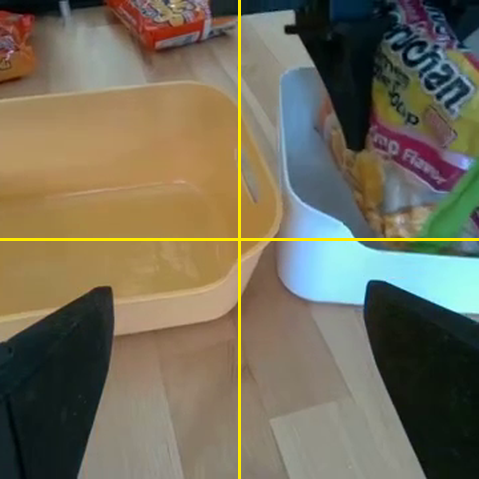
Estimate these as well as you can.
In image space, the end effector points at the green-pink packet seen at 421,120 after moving up.
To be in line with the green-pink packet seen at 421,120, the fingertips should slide 0.096 m to the right.
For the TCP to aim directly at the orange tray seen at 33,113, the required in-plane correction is 0.110 m to the left and 0.034 m up.
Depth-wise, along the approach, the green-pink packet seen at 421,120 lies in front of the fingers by 0.112 m.
